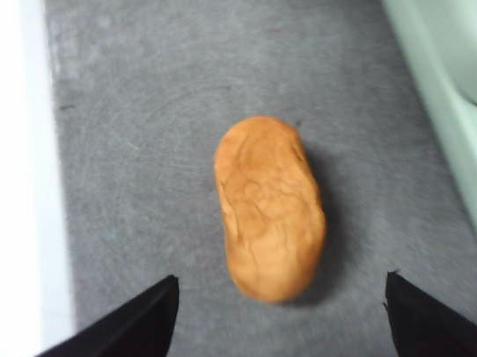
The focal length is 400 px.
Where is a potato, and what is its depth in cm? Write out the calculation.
Position in the image: (268, 206)
Edges: (258, 116), (284, 301)
Size in the image = √((284 − 258)² + (301 − 116)²) = 187 px
True size ≈ 9.0 cm
Depth = focal length × true size ÷ size in the image = 400 × 9.0 ÷ 187 = 19.3 cm
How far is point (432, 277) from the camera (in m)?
0.211
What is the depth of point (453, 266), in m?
0.213
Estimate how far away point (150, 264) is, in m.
0.218
